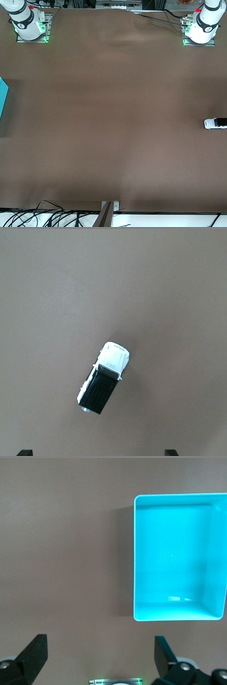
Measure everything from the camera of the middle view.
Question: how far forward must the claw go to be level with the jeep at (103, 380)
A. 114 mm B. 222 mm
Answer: B.

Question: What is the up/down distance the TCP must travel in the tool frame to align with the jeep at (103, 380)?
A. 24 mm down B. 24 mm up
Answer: B.

